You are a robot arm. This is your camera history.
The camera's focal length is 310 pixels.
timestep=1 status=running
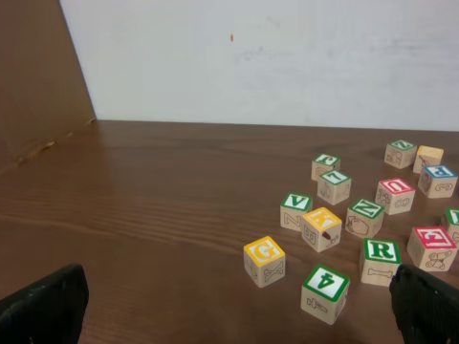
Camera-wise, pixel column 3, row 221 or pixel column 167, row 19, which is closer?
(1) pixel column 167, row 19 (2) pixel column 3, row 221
(2) pixel column 3, row 221

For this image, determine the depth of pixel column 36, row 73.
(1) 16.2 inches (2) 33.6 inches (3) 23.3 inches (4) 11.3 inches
(3) 23.3 inches

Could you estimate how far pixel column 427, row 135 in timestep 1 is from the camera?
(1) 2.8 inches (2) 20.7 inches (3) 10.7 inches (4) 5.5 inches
(2) 20.7 inches

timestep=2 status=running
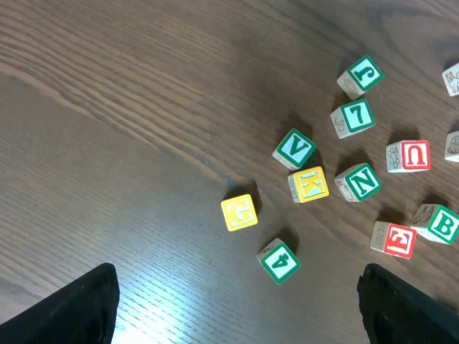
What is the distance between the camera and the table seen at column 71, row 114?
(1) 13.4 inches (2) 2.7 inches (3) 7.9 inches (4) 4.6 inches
(1) 13.4 inches

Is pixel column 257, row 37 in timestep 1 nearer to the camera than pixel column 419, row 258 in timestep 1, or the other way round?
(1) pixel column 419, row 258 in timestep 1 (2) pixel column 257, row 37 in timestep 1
(1) pixel column 419, row 258 in timestep 1

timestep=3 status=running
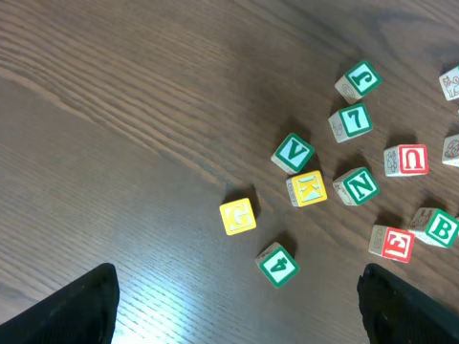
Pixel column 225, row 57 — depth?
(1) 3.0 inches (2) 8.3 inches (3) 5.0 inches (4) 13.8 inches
(4) 13.8 inches

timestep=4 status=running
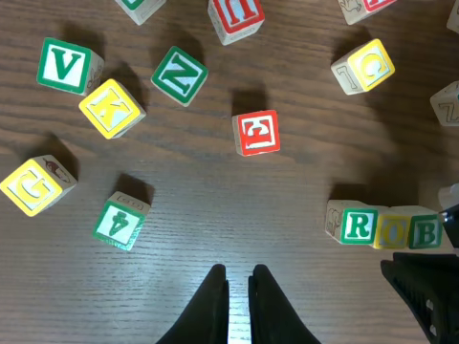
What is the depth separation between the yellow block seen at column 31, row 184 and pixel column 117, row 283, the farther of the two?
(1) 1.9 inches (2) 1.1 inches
(1) 1.9 inches

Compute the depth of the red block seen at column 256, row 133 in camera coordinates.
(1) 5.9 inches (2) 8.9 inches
(2) 8.9 inches

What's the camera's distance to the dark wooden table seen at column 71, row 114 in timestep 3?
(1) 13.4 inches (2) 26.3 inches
(1) 13.4 inches

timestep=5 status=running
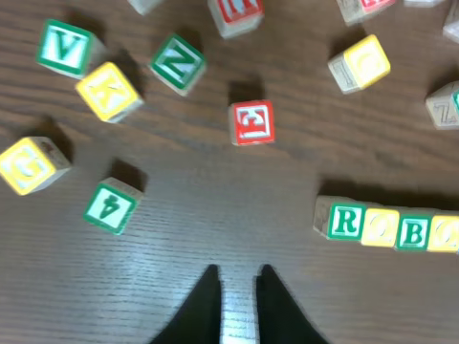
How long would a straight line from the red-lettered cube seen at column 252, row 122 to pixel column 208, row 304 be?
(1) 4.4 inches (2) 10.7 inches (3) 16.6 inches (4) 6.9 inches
(4) 6.9 inches

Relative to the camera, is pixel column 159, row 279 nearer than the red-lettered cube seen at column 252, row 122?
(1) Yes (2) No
(2) No

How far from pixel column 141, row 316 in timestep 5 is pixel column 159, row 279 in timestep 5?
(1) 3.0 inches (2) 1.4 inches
(2) 1.4 inches

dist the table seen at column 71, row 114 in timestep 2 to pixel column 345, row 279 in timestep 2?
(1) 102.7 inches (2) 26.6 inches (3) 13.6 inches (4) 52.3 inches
(3) 13.6 inches

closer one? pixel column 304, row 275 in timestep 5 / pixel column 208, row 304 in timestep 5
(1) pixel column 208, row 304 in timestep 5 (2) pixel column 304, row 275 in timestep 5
(1) pixel column 208, row 304 in timestep 5

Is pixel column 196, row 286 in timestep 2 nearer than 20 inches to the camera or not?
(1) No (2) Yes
(2) Yes

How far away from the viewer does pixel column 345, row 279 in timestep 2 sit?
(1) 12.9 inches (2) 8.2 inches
(1) 12.9 inches

